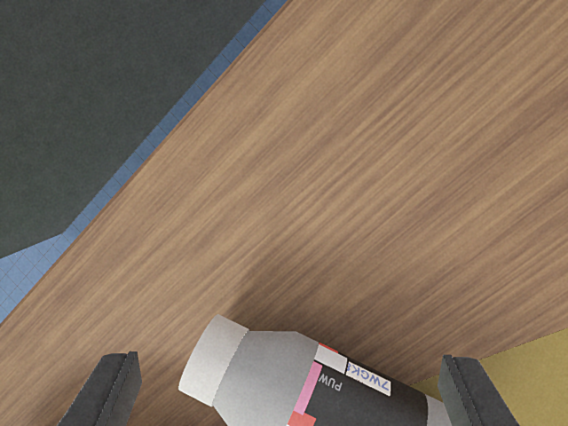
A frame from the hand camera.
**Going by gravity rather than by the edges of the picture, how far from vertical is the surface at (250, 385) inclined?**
52°.

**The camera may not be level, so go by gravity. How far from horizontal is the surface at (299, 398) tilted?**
39°.

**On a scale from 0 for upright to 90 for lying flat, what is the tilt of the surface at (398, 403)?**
16°.

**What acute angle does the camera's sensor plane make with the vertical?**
71°.

